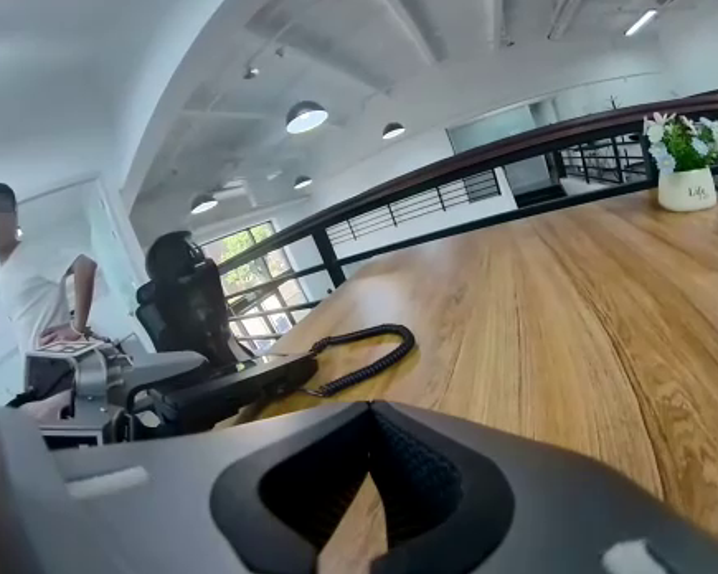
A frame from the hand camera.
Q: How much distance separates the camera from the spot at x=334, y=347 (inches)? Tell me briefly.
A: Along the camera's viewing axis, the spot at x=334, y=347 is 15.9 inches out.
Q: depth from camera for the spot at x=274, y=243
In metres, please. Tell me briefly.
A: The spot at x=274, y=243 sits 1.156 metres from the camera.
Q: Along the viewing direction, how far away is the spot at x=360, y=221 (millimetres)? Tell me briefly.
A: The spot at x=360, y=221 lies at roughly 6104 millimetres from the camera.
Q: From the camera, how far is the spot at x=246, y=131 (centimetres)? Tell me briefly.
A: From where the picture was taken, the spot at x=246, y=131 is about 396.8 centimetres away.
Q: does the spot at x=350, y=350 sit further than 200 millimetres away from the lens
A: Yes
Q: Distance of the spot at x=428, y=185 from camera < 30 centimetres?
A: No
